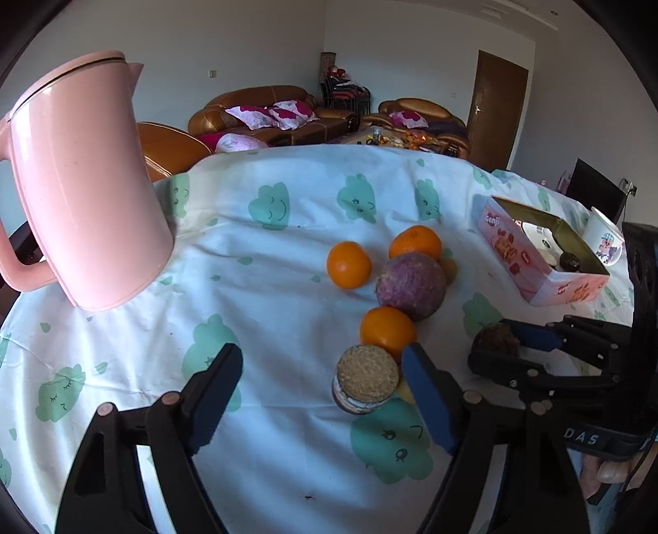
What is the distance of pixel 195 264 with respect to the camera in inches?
8.06

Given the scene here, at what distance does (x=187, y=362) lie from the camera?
0.469 feet

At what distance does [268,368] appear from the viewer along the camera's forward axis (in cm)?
14.5

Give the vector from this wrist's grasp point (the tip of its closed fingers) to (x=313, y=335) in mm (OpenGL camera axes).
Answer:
(-5, -1, -35)

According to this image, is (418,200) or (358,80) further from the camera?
(358,80)

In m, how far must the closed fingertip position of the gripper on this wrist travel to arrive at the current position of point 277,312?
0.06

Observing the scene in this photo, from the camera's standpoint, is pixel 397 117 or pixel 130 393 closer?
pixel 130 393

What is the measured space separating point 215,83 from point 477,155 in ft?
13.33

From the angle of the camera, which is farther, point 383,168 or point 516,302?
point 383,168

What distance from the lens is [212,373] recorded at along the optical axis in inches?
3.29

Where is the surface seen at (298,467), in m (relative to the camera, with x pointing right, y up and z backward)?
(-0.012, -0.098, -0.105)

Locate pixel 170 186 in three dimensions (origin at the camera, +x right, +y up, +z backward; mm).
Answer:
(-181, 114, -248)

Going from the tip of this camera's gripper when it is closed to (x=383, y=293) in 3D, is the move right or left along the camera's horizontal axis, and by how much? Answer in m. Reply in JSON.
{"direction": "right", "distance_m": 0.042}

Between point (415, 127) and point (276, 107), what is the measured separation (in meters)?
1.84

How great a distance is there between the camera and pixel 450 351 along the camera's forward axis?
160 mm

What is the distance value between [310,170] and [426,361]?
23.5cm

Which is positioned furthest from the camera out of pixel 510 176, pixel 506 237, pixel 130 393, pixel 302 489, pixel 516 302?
pixel 510 176

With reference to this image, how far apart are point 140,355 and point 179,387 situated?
44 mm

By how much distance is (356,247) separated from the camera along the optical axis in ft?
0.62

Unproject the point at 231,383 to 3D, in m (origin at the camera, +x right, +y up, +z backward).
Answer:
(-0.038, -0.043, -0.095)

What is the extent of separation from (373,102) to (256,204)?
4449 millimetres

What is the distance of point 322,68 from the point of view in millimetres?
3170

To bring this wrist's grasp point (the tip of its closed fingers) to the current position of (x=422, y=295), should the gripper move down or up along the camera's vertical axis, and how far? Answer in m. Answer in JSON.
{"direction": "up", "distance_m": 0.026}

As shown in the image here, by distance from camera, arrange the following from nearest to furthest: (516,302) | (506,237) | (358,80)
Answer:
1. (516,302)
2. (506,237)
3. (358,80)

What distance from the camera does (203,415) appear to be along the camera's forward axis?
68mm

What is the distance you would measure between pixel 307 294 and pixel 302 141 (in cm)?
234.6

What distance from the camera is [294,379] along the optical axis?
0.14 m
